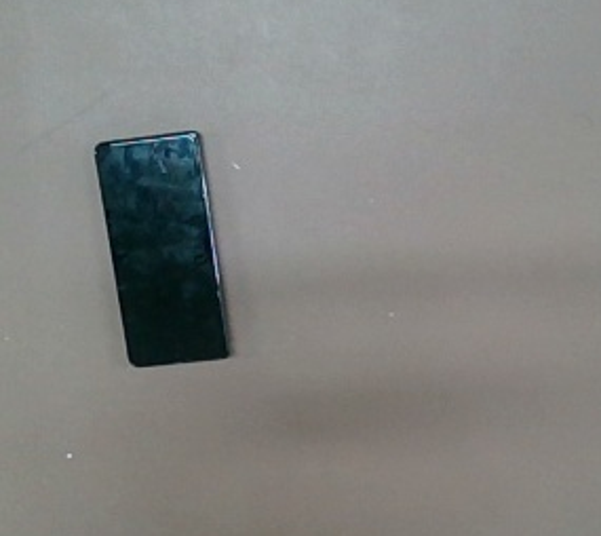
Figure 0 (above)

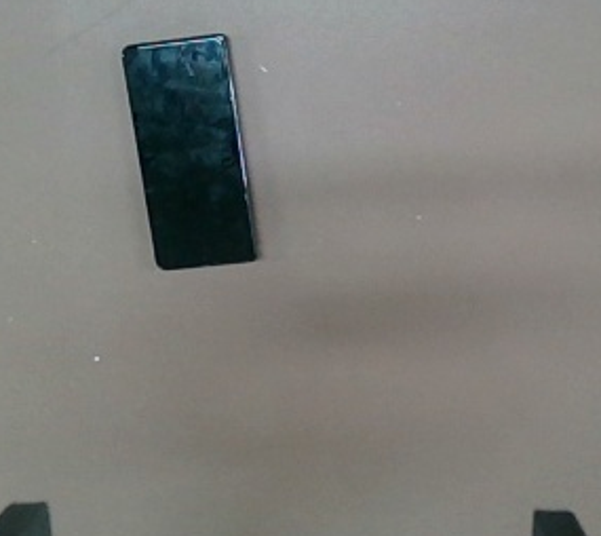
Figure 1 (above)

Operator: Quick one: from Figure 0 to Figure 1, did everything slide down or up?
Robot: up
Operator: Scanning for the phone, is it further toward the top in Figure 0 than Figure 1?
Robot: no
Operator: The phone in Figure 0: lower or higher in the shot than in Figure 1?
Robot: lower
